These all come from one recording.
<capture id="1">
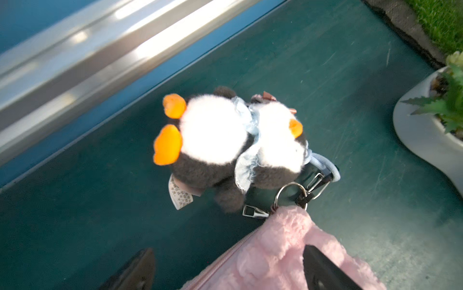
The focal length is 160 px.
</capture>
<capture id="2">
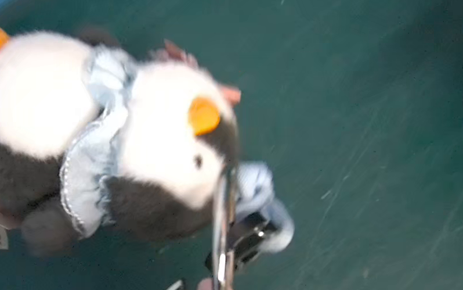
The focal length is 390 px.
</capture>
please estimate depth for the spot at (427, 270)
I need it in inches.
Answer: 7.3 inches.
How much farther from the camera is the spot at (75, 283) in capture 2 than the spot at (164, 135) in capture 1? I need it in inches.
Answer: 2.4 inches.
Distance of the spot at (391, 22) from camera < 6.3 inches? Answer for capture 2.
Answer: Nope.
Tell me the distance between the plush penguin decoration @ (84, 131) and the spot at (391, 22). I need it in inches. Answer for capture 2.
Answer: 6.3 inches.
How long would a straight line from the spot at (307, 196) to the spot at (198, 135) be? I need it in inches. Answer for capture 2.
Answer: 2.9 inches.
